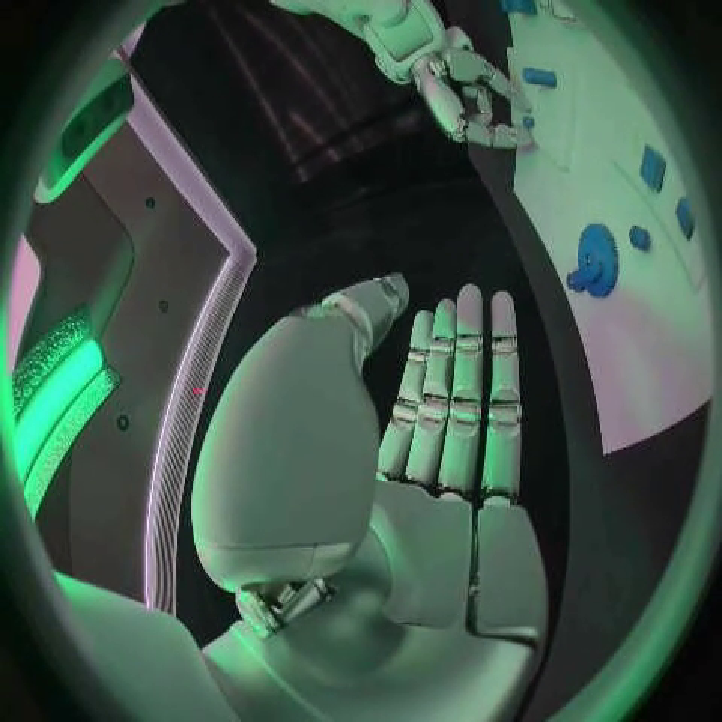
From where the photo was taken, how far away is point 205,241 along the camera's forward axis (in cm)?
118.8

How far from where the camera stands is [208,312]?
1.227m

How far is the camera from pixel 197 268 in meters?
1.159

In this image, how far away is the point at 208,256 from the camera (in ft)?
4.025

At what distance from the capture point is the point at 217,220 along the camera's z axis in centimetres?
124.4

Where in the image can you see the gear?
[594, 260]

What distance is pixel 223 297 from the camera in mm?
1331

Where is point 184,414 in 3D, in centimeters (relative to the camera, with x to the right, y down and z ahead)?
(-117.6, 27.7, 102.1)

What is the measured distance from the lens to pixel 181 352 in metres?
1.069

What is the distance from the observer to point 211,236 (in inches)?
48.50
